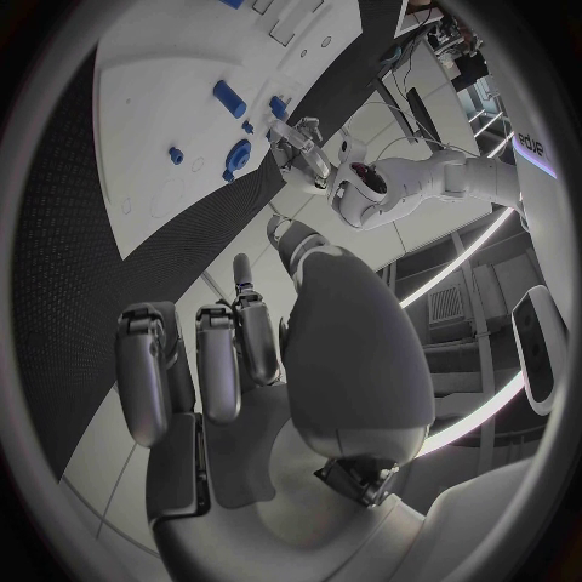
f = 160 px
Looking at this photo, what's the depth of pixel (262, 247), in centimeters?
Around 127.3 cm.
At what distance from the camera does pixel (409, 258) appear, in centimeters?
About 238.3 cm.
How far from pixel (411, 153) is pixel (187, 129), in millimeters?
Just about 1519 mm.
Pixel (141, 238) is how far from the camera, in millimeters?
It's about 194 mm away.
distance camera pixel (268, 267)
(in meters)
1.285 m from the camera.
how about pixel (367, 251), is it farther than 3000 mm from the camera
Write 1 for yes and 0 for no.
0
